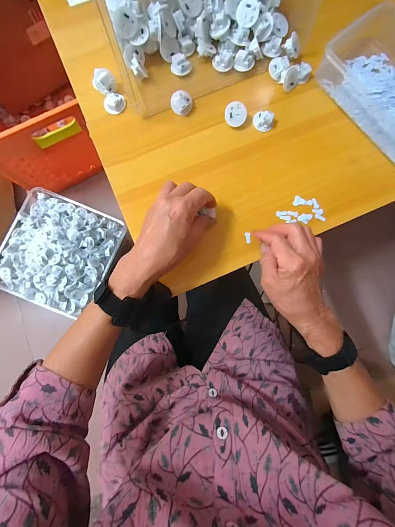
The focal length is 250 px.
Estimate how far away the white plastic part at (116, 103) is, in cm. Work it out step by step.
Endpoints: (103, 103), (126, 103)
Actual size: about 3.5 cm
Apparent size = 126 - 103 = 23 px
Depth = focal length * actual size / apparent size = 250 * 3.5 / 23 = 38.0 cm
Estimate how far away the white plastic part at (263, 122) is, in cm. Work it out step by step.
Endpoints: (263, 110), (263, 132)
Actual size: about 3.4 cm
Apparent size = 132 - 110 = 22 px
Depth = focal length * actual size / apparent size = 250 * 3.4 / 22 = 38.6 cm
